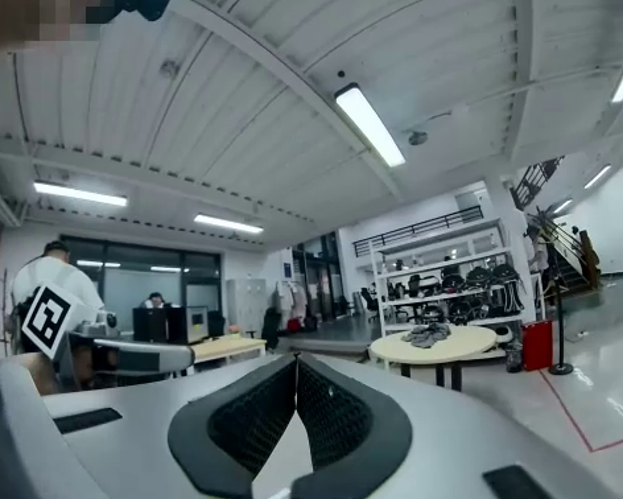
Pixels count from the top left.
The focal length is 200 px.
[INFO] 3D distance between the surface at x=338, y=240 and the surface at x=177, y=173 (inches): 251.8
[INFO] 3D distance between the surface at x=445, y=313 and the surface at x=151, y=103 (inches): 162.5
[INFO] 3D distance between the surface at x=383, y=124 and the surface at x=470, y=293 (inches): 86.5
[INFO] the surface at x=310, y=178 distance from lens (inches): 111.7
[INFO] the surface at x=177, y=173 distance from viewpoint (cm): 216.4
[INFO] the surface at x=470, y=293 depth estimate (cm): 214.4
